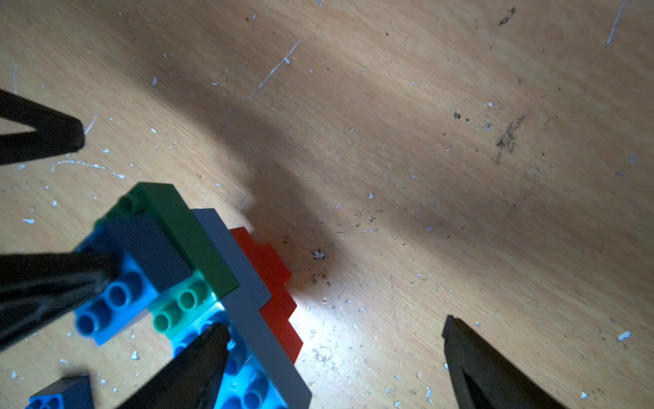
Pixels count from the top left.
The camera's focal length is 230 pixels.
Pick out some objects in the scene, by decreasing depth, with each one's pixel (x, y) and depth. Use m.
blue toy brick: [273, 361], 0.103 m
blue toy brick: [245, 384], 0.098 m
colorful toy brick stack: [182, 264], 0.095 m
blue toy brick: [101, 318], 0.083 m

